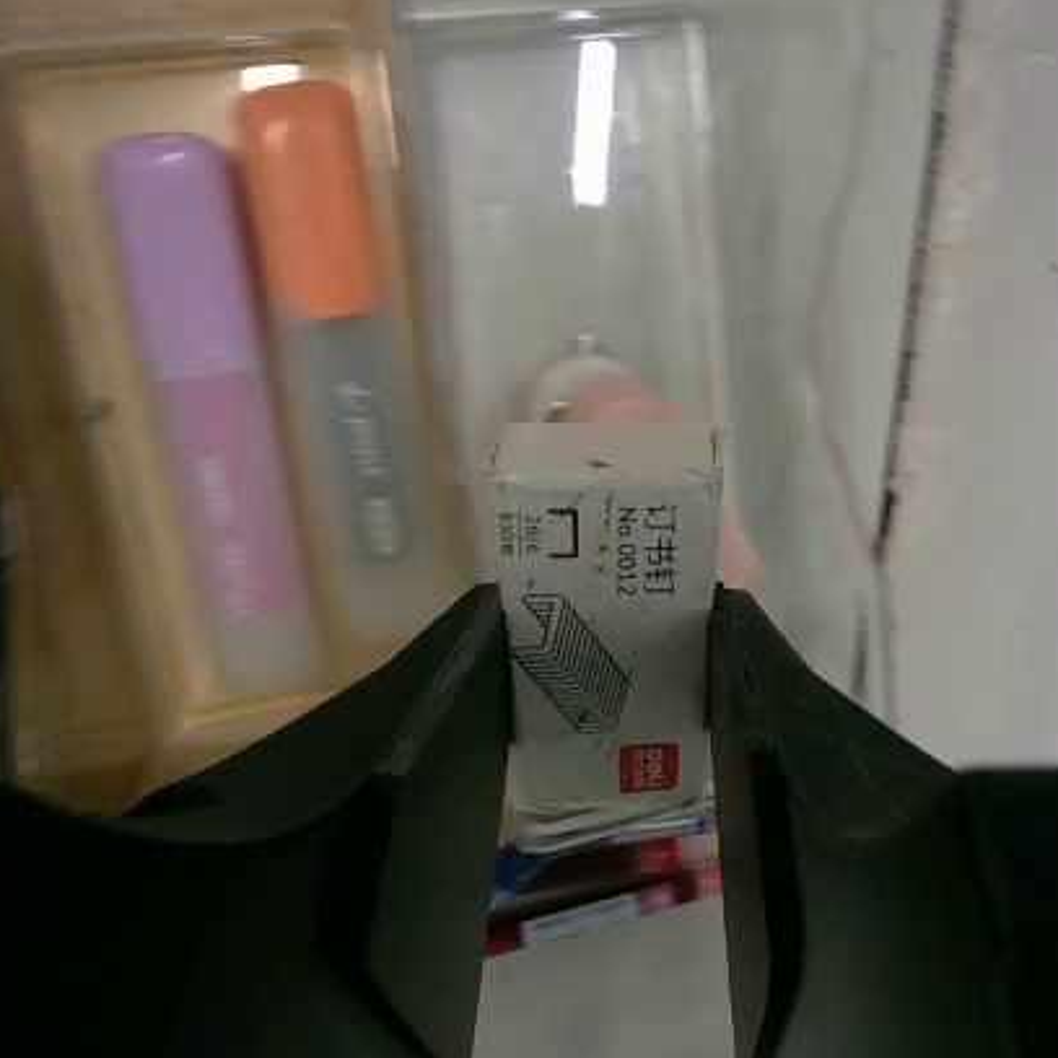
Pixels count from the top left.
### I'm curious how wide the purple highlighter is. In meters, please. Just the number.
0.020

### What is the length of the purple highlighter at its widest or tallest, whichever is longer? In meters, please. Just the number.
0.120

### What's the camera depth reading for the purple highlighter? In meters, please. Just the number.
0.191

